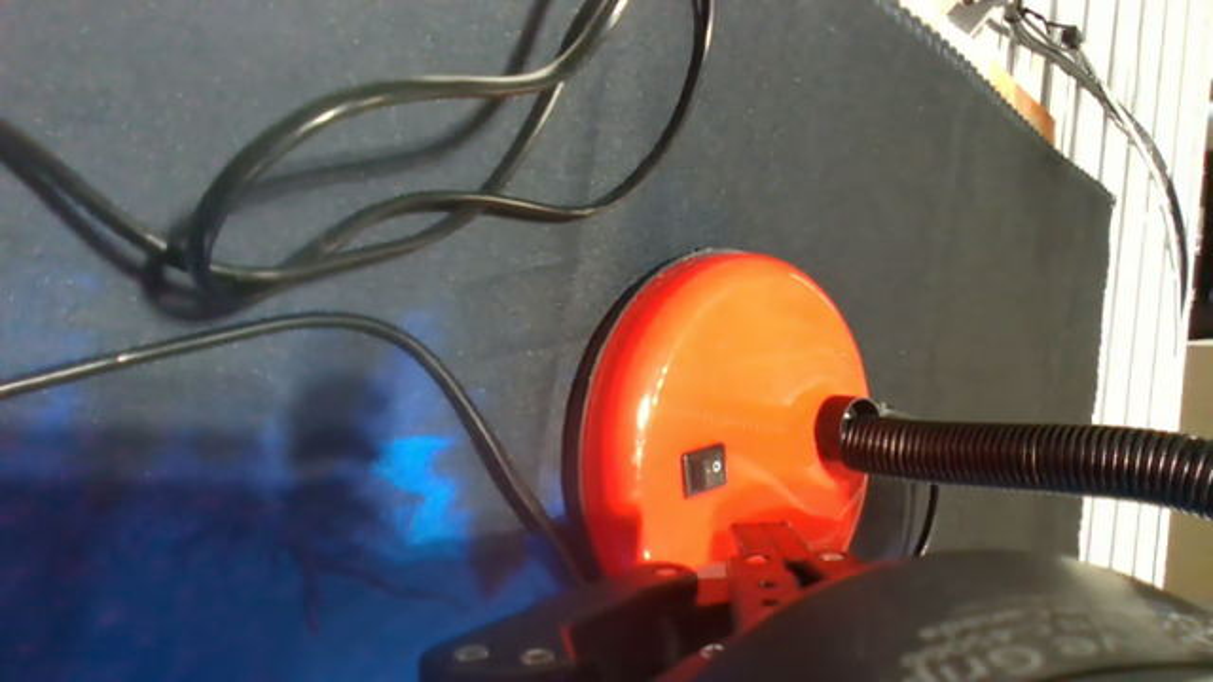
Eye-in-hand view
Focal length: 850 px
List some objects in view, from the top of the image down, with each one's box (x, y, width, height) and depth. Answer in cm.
1. black cable: [0, 0, 715, 313]; 18.3 cm
2. black cable: [1006, 0, 184, 309]; 51.3 cm
3. red desk lamp: [565, 252, 303, 322]; 27.9 cm

